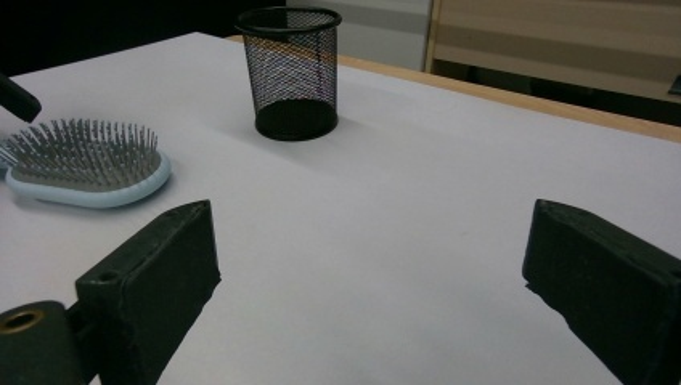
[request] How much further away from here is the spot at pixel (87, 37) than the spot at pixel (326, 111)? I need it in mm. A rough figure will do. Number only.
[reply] 831
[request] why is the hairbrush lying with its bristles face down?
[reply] It isn't, the bristles point up.
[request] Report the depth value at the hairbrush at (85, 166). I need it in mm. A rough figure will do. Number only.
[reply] 238
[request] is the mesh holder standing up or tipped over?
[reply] The mesh holder is standing upright.
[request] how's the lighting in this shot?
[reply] Fairly dim and soft.
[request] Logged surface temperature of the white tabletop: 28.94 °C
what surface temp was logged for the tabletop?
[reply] The logged tabletop surface temperature is 28.94 °C.
